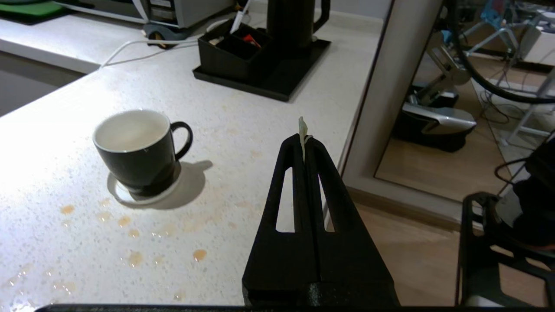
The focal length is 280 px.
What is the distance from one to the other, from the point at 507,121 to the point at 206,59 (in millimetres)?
2434

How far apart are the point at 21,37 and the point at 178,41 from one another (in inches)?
17.30

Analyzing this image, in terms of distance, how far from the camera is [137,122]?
0.378 meters

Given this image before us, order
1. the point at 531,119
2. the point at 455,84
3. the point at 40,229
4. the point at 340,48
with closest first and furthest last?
the point at 40,229
the point at 340,48
the point at 455,84
the point at 531,119

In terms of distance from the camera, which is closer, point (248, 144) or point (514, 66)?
point (248, 144)

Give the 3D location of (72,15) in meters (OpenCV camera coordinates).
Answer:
(-0.666, -0.475, 0.906)

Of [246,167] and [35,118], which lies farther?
[35,118]

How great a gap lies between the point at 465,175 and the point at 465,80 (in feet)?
1.963

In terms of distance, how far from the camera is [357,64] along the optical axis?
2.485ft

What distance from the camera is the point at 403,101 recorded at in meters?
1.059

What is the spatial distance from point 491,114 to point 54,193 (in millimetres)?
2694

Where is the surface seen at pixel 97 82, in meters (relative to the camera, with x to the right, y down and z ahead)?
(-0.399, -0.175, 0.618)

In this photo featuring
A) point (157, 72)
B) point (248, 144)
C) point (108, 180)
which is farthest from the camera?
point (157, 72)

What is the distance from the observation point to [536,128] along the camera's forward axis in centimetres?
202.1

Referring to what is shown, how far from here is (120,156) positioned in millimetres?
326

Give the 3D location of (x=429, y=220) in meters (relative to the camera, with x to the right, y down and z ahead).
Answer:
(0.729, 0.282, 1.340)

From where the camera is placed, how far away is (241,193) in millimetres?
413

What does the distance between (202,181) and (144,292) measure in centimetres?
16.9

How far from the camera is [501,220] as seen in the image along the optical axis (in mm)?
445

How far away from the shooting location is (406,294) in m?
1.097

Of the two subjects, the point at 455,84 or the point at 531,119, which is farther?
the point at 531,119

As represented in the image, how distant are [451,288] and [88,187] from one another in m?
1.308

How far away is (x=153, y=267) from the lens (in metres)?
0.326
